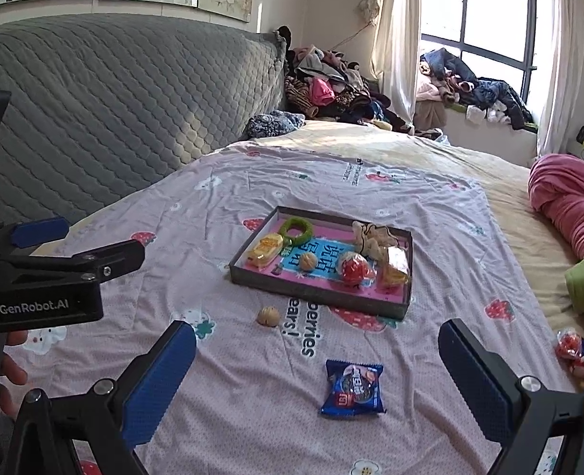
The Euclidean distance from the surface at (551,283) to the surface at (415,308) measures 39 cm.
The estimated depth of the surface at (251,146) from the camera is 111 cm.
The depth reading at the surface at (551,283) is 48 cm.
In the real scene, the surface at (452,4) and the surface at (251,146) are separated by 326 cm, point to point.
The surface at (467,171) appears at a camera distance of 113 cm.
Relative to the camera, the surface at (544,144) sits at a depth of 197 cm.
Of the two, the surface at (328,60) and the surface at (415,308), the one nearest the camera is the surface at (415,308).
